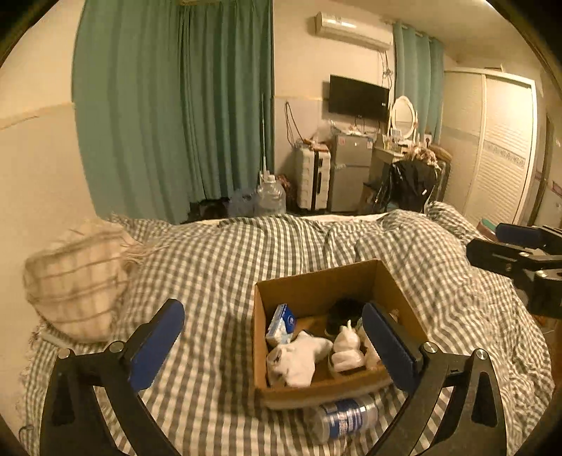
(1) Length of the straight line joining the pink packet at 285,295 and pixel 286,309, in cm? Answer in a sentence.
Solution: I can't answer that: there isn't a pink packet in the photo.
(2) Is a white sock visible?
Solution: Yes
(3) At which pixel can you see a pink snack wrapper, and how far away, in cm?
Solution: There isn't a pink snack wrapper in this view.
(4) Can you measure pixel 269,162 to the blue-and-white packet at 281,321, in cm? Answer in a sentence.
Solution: Measured in 3D, the distance from pixel 269,162 to the blue-and-white packet at 281,321 is 213.6 centimeters.
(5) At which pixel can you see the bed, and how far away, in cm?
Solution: 225,267, 41.4 centimeters
